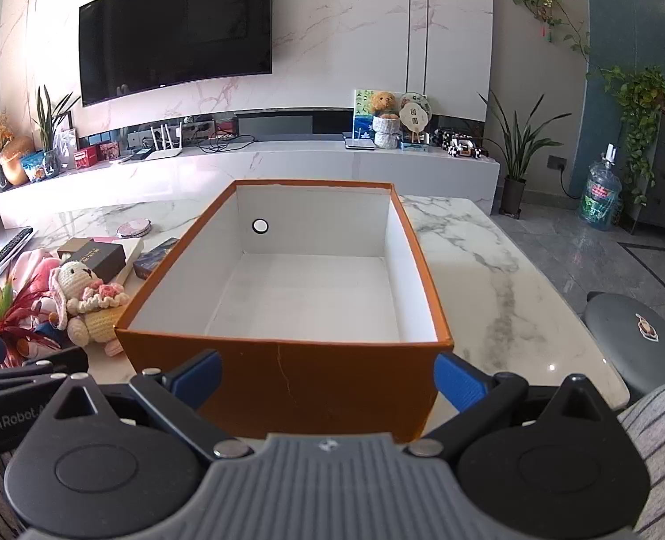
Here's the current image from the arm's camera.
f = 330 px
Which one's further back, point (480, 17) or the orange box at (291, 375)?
point (480, 17)
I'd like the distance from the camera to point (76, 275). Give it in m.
0.274m
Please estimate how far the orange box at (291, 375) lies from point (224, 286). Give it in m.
0.223m
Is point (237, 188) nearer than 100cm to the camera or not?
yes
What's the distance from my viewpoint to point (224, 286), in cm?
38.6cm
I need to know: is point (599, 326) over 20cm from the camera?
yes
